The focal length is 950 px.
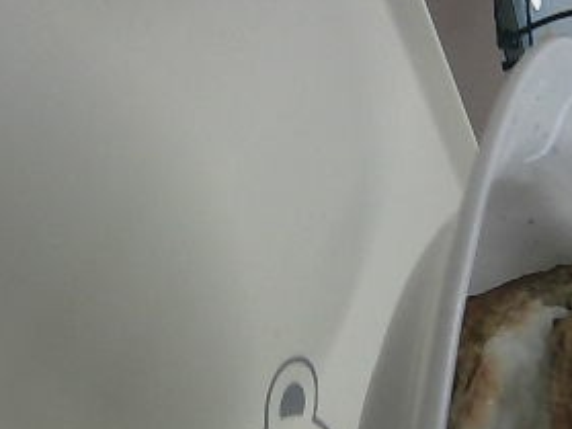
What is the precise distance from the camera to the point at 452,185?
450mm

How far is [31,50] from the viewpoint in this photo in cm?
24.1

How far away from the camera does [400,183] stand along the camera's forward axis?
407mm

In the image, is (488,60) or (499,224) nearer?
(499,224)

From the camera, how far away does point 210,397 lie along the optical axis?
0.306 meters

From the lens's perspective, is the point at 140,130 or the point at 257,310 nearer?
the point at 140,130

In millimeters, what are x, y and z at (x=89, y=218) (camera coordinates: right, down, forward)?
(-53, 1, 260)

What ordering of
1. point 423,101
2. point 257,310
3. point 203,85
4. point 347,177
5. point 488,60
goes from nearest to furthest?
point 203,85 < point 257,310 < point 347,177 < point 423,101 < point 488,60

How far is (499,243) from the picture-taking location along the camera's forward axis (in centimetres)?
21.0

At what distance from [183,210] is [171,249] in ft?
0.042

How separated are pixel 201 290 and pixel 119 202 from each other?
46 mm

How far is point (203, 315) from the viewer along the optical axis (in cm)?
30.2

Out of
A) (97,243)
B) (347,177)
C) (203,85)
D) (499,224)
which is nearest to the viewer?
(499,224)

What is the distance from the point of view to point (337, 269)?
14.47 inches

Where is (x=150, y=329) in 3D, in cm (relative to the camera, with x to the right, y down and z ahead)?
(-4.0, 3.4, 28.2)

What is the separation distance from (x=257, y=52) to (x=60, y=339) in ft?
0.395

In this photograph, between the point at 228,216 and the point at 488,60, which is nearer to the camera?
the point at 228,216

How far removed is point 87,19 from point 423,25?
19.1 cm

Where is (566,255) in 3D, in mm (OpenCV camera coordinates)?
(70, 10, 234)

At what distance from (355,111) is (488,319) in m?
0.195

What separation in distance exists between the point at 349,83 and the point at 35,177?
16.0 centimetres

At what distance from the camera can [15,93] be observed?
23.7 cm

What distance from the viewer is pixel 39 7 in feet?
0.796
